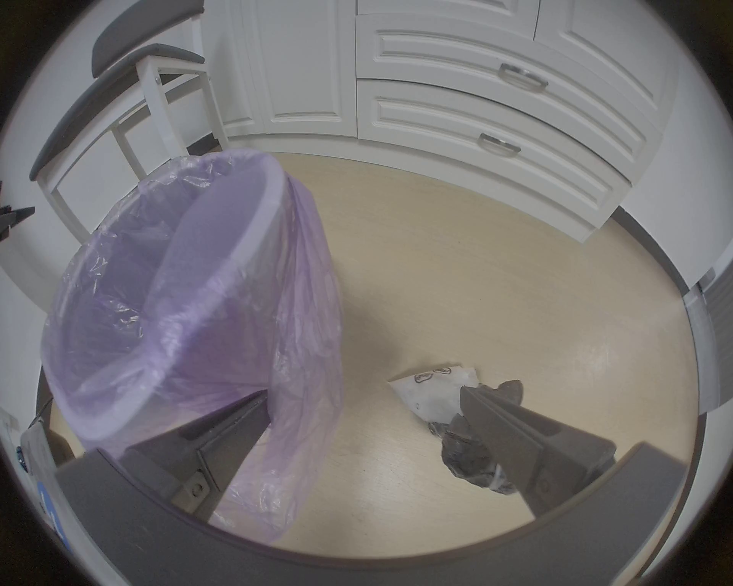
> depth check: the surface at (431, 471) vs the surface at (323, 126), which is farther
surface at (323, 126)
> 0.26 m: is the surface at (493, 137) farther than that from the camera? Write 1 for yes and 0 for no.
1
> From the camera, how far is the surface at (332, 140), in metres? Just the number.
0.558
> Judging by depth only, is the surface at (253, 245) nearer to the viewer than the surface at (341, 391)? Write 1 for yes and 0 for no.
1
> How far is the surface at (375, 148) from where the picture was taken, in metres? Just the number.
0.537
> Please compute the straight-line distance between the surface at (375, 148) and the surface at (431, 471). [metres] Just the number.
0.765
